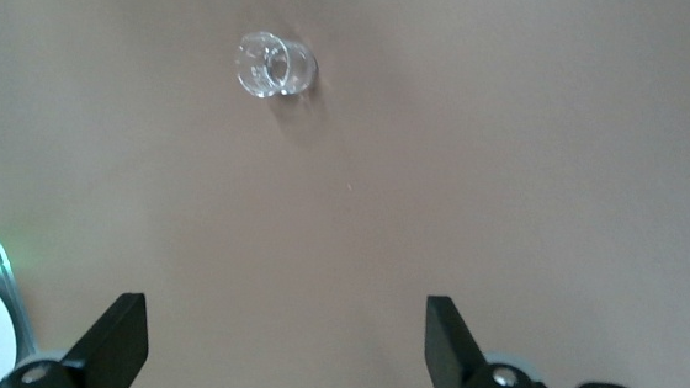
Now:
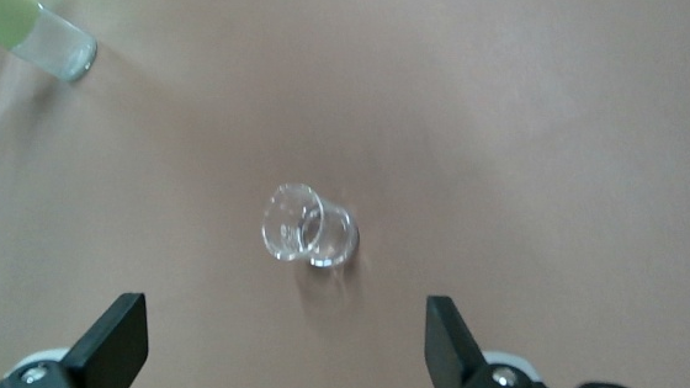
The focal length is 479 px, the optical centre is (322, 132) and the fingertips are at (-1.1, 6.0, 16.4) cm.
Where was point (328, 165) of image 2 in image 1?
[279, 5]
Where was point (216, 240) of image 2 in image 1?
[189, 87]
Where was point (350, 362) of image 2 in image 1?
[326, 161]
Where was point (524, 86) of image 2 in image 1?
out of view
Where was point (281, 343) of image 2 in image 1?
[268, 157]
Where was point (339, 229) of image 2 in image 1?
[300, 61]
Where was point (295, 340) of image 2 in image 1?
[279, 153]
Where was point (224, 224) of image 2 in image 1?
[194, 72]
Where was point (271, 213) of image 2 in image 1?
[242, 60]
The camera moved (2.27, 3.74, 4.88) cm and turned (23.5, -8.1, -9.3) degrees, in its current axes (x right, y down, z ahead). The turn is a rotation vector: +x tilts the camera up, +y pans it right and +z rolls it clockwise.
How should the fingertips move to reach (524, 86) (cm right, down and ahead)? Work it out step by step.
Same point in image 1: out of view, so can't triangulate
Depth ~ 33.3 cm
Right of the camera = (x - centre x) * depth / focal length = (524 - 322) * 33.3 / 479 = 14.0 cm
Down from the camera = (y - centre y) * depth / focal length = (86 - 132) * 33.3 / 479 = -3.2 cm
Offset = (right, down, depth) - fingertips = (14.0, -3.2, 33.3) - (-1.1, 6.0, 16.4) = (15.1, -9.2, 16.9) cm
Would the fingertips close on that exact spot? no
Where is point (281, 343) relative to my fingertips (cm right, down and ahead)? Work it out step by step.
Same point in image 1: (268, 157)
Lens distortion: small
With the camera's turn undone = (268, 157) rotated by (-23.5, 8.1, 9.3) degrees = (313, 364)
Shift in x = 313 - 281 = 32 px
Pixels from centre = 313 - 322 = -9 px
Depth = (focal length * move right - pixels from centre * move ahead) / shift = (479 * 2.27 - (-9) * 4.88) / 32 = (1087.33 - (-43.92)) / 32 = 1131.25 / 32 = 35.4 cm
Right of the camera = (x - centre x) * depth / focal length = (281 - 322) * 35.4 / 479 = -3.0 cm
Down from the camera = (y - centre y) * depth / focal length = (343 - 132) * 35.4 / 479 = 15.6 cm
Offset = (right, down, depth) - fingertips = (-3.0, 15.6, 35.4) - (-1.1, 6.0, 16.4) = (-1.9, 9.6, 19.0) cm
Would the fingertips close on that exact spot? no
